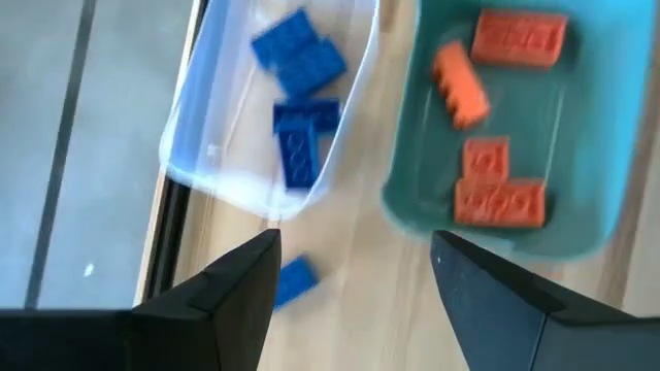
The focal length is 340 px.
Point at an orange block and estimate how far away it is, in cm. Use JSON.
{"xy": [519, 36], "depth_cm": 26.6}
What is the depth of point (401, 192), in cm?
28.3
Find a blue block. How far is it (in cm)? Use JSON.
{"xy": [317, 66], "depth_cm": 30.3}
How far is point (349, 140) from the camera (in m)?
0.320
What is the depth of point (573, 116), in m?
0.271
